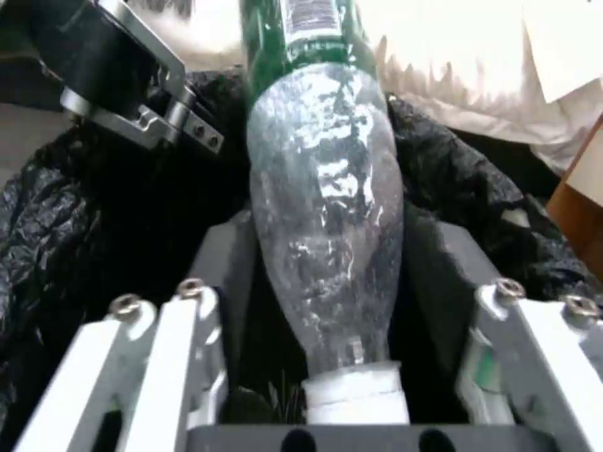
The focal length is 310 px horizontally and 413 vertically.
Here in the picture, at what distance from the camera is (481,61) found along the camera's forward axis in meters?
0.690

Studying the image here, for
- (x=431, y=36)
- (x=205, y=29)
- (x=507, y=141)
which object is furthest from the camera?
(x=507, y=141)

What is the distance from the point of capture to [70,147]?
151mm

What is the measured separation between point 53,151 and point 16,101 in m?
0.536

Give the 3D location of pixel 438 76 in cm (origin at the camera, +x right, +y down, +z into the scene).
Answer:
(30.0, -25.0, 67.3)

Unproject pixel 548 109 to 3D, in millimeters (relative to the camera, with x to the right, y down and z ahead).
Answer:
(603, -219, 749)

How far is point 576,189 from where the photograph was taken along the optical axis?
87.9 centimetres

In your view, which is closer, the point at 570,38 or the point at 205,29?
the point at 205,29

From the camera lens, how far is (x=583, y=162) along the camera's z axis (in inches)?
34.15

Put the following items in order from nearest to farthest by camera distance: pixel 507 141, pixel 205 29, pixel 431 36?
pixel 205 29
pixel 431 36
pixel 507 141

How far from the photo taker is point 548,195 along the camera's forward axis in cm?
99.9

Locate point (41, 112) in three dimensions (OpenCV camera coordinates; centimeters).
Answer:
(-49.4, -16.4, 57.3)

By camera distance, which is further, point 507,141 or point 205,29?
point 507,141

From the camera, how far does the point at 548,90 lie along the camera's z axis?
2.267 ft

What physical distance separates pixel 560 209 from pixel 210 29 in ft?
3.508

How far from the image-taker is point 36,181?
0.138 meters

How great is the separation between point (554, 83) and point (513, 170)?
25.7 cm

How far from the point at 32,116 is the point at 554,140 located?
1.208 meters

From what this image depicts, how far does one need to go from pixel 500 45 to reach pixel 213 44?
0.635m

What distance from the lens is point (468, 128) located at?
77.2 cm

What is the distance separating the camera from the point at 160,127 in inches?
6.15

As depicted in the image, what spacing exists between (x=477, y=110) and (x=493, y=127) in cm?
7.5

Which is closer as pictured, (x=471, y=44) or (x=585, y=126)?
(x=471, y=44)
